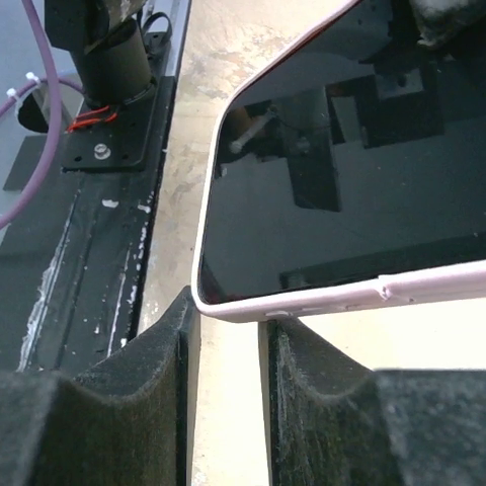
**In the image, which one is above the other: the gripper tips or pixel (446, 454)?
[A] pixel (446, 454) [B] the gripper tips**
B

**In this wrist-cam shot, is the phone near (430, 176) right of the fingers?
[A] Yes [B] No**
A

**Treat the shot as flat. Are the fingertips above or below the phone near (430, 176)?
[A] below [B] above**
A

